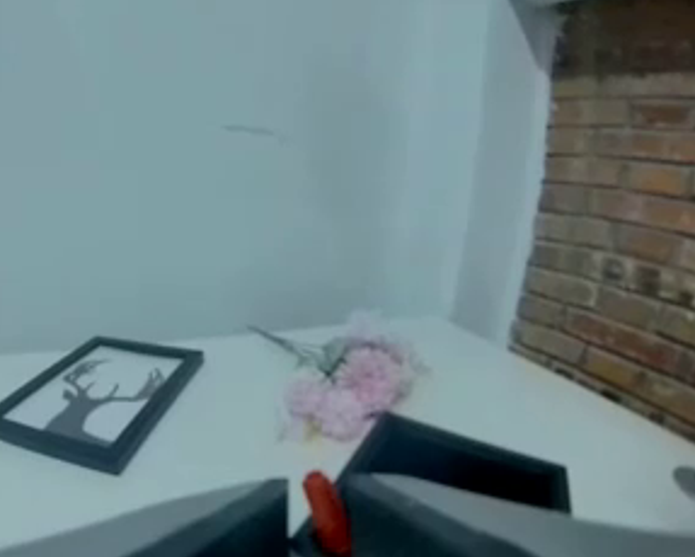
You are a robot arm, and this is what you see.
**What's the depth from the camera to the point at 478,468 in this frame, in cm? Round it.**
roughly 15 cm

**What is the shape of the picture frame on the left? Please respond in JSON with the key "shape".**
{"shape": "rectangular"}

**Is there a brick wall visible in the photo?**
Yes, there is.

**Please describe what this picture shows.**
A gripper holds a red object over a black open box on a white surface, with pink flowers and a framed picture of a stag nearby and a brick wall to the right.

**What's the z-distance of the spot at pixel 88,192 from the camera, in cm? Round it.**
roughly 43 cm

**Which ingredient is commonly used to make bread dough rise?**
Yeast

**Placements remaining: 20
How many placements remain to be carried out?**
20 placements

